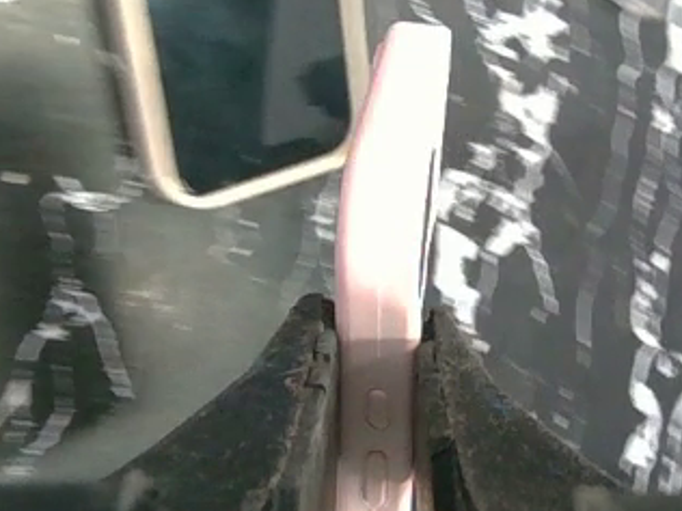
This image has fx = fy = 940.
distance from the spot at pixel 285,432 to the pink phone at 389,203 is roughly 3.9 centimetres
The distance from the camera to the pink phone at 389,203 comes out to 12.0 centimetres.
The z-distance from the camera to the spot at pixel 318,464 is 9.5 centimetres.
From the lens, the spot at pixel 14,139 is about 24.9 centimetres away.
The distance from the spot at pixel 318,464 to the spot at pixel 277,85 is 19.9 centimetres.
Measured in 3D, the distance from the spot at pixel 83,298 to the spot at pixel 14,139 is 5.0 centimetres.
